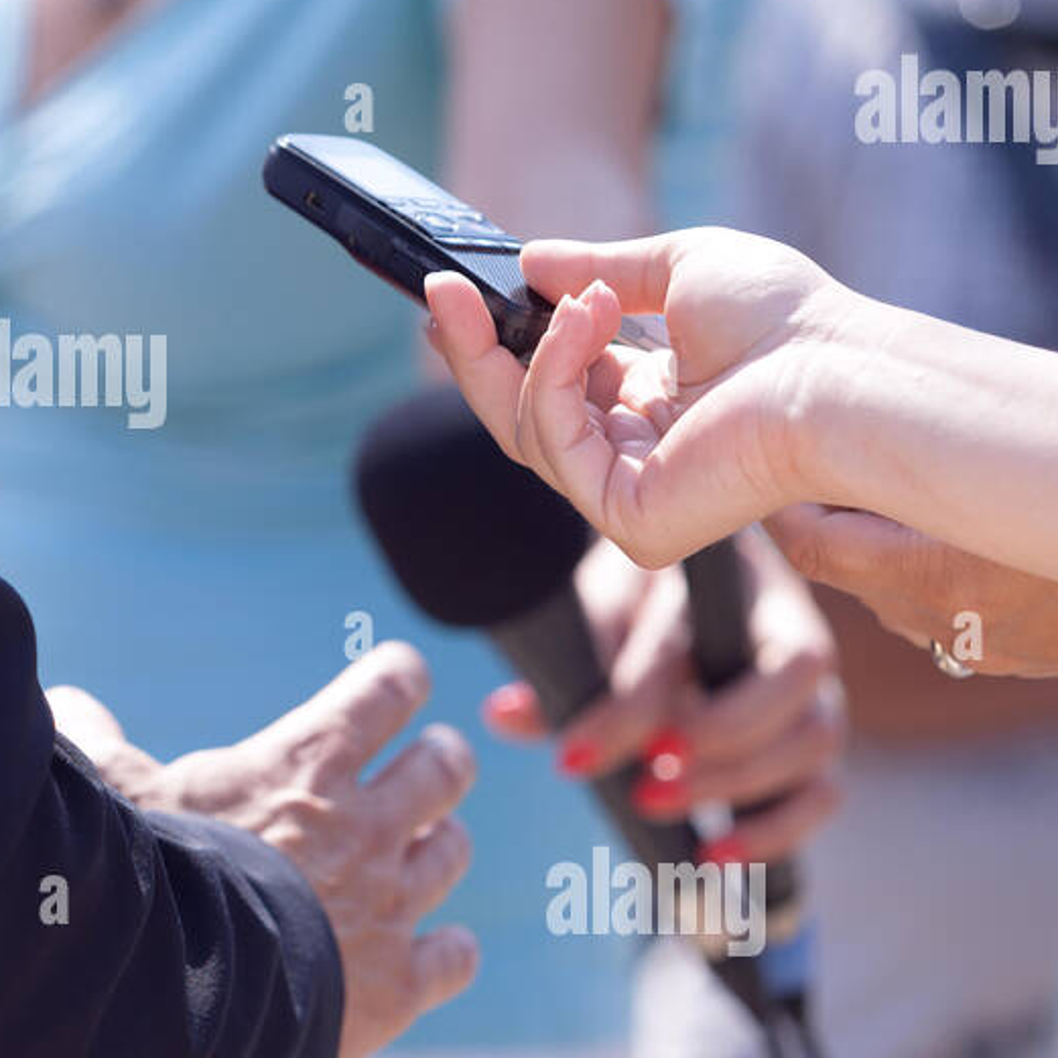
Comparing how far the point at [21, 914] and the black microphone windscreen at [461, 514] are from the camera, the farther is the black microphone windscreen at [461, 514].
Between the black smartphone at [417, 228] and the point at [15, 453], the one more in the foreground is the black smartphone at [417, 228].
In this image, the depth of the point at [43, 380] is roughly 1.7m.
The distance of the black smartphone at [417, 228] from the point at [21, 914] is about 0.2m.
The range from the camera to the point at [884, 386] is 1.1m.
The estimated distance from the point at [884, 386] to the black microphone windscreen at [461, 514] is 0.3m.
